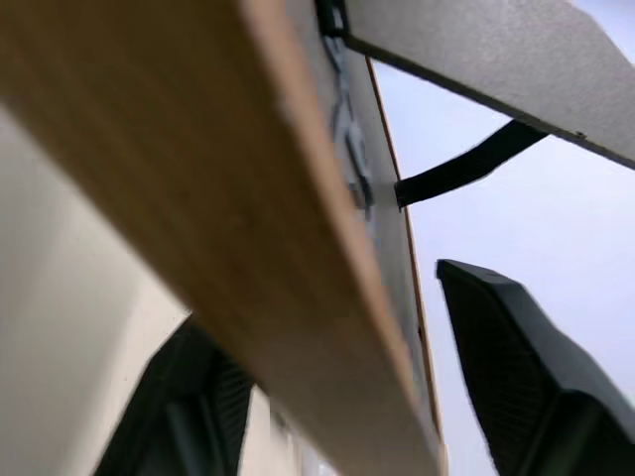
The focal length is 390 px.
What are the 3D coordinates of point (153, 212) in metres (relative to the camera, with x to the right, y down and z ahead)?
(-0.022, -0.004, 0.055)

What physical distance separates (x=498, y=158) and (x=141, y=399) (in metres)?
0.129

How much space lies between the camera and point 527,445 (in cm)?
6.3

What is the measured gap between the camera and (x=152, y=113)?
4.6cm

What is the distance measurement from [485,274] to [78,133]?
0.076 meters

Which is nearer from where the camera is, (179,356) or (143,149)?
(143,149)

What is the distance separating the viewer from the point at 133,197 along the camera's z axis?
53 millimetres

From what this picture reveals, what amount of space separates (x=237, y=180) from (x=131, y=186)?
0.048 ft

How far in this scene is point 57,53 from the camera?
1.68 inches

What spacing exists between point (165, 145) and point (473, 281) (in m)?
0.063

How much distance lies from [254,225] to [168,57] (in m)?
0.023

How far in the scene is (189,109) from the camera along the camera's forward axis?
0.150 ft

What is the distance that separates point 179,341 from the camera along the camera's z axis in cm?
7.4

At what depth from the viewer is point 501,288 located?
0.241 ft

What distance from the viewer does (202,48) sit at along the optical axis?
4.2cm

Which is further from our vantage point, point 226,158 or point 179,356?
point 179,356

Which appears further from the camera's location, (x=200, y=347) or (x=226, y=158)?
(x=200, y=347)

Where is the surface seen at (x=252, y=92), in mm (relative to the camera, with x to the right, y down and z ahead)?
(-7, -16, 44)

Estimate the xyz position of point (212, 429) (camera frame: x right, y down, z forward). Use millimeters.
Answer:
(-16, 32, 64)

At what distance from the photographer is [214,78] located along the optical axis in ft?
0.143
